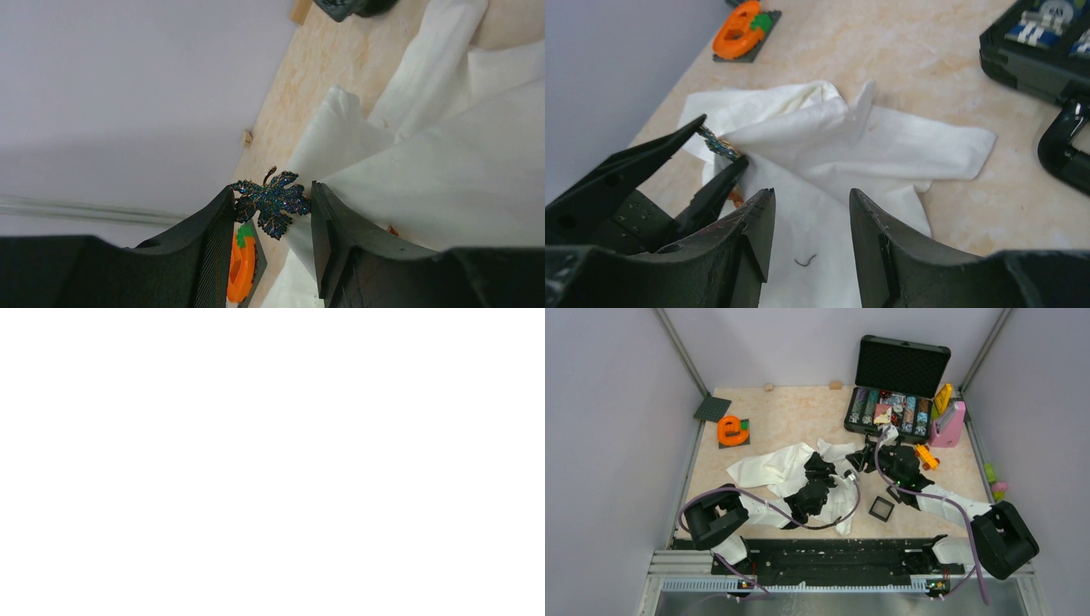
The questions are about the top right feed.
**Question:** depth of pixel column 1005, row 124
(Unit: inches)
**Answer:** ~10.7 in.

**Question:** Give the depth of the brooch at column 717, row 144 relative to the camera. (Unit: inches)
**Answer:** ~8.5 in.

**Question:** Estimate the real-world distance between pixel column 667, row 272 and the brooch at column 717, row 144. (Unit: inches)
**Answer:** ~7.2 in.

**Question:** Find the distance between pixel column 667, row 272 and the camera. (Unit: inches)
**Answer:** ~1.7 in.

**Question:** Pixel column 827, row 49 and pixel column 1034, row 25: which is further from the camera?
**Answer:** Pixel column 827, row 49.

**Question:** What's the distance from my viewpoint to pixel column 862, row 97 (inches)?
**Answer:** ~13.7 in.

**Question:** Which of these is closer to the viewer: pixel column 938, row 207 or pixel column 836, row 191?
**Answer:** Pixel column 938, row 207.

